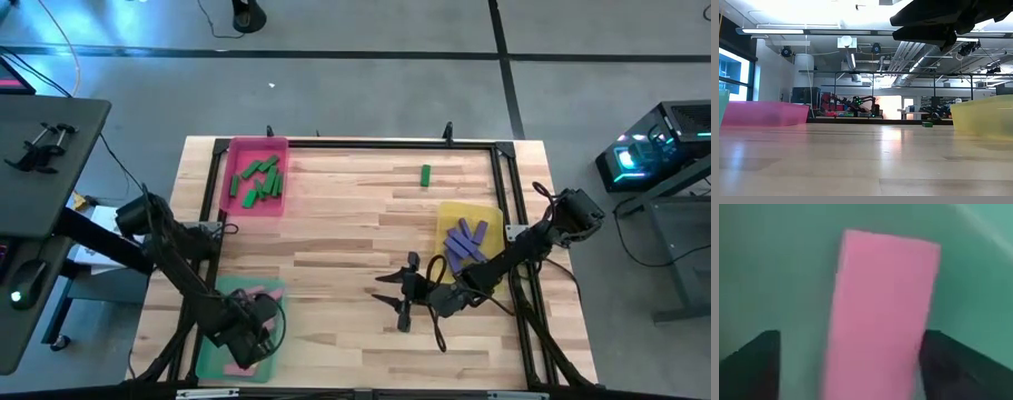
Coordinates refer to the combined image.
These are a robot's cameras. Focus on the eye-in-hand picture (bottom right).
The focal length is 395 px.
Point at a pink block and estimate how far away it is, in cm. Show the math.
Position in the image: (871, 358)
Edge pixels: (825, 358), (914, 371)
Apparent size = √((914 − 825)² + (371 − 358)²) = 90 px
Actual size ≈ 2.3 cm
Depth = focal length × actual size / apparent size = 395 × 2.3 / 90 = 10.1 cm
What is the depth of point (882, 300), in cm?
9.8
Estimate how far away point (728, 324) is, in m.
0.12
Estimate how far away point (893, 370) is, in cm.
10.1
